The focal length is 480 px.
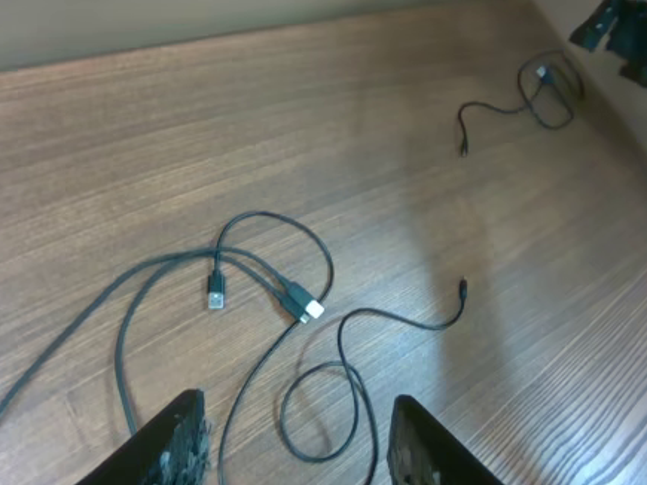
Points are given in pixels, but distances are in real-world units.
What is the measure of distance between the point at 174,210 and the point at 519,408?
0.408 metres

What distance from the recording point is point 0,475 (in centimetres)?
30.6

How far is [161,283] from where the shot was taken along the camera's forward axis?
0.403 m

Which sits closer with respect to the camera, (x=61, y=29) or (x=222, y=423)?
(x=222, y=423)

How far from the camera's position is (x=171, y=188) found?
0.442 metres

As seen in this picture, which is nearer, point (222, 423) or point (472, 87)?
point (222, 423)

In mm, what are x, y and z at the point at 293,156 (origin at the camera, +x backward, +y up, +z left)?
(-519, 92, 33)

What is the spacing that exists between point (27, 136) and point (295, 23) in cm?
35.0

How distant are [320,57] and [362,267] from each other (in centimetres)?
27.8

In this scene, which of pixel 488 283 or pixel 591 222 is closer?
pixel 488 283

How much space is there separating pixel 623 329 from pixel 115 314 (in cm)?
62.3

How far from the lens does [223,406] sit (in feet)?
1.266

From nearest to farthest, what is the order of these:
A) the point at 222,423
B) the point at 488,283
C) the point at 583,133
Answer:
the point at 222,423
the point at 488,283
the point at 583,133

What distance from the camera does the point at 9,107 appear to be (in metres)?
0.405

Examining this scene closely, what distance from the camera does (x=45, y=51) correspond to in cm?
43.4

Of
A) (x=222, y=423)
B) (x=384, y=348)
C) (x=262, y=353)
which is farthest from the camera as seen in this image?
(x=384, y=348)

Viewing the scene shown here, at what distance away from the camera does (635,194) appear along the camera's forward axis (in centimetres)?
79.6

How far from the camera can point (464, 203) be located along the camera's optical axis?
608 mm

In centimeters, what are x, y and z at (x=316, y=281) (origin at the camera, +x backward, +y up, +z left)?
(-46.9, -3.8, 0.8)

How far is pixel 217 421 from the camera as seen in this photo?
379 mm

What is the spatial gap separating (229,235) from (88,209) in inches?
4.87

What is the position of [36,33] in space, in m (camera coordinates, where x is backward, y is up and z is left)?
(-0.412, 0.184, 0.253)

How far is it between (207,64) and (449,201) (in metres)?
0.324
